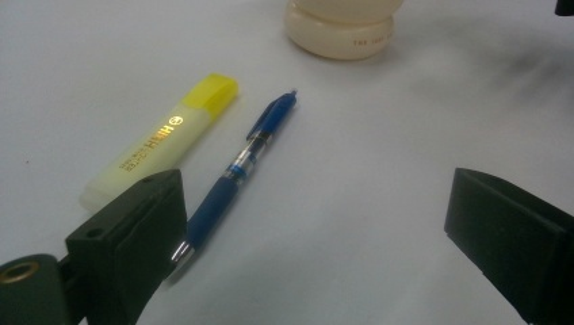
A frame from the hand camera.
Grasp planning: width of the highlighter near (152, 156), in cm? about 2.2 cm
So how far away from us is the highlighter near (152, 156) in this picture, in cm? about 15.4 cm
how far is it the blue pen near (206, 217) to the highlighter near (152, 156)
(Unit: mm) about 46 mm
